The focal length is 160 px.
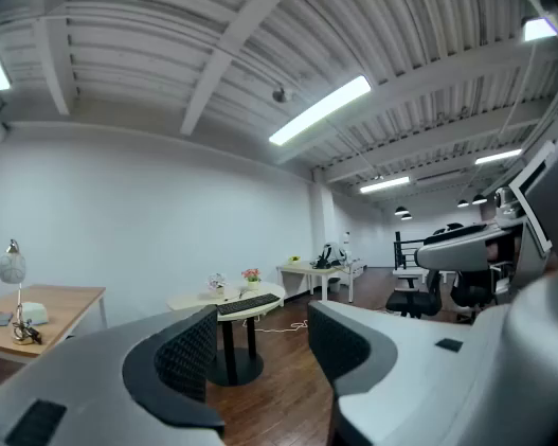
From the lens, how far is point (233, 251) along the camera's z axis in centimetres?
228.6

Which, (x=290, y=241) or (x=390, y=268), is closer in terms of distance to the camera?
(x=290, y=241)

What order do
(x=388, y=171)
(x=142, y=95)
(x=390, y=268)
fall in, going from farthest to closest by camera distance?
(x=390, y=268) → (x=388, y=171) → (x=142, y=95)

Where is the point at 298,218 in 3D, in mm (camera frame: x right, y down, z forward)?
(407, -90, 3386)

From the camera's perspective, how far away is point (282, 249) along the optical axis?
297.6 centimetres

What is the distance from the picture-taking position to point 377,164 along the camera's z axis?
3018mm

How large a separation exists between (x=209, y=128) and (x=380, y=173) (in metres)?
4.654

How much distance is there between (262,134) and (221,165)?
2.963 ft

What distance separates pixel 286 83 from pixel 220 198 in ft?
5.775

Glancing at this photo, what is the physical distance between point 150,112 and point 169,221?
1.533 metres

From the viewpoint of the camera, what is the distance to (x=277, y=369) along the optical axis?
1.145m

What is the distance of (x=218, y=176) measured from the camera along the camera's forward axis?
225.2 centimetres

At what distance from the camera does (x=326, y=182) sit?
4004 mm

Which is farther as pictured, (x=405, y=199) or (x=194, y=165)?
(x=405, y=199)

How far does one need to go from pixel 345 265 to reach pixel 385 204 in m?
5.631

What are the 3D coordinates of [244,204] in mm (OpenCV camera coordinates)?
(-559, -292, 2507)

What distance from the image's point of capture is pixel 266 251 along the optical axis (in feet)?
8.889

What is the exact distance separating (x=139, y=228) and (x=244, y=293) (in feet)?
4.742

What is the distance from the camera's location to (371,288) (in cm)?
324.3

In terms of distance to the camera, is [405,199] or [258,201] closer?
[258,201]

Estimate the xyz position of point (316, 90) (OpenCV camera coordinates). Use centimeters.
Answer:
(49.5, -166.9, 167.1)

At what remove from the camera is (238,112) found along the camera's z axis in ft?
6.453

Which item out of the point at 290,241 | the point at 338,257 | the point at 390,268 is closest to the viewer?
the point at 338,257
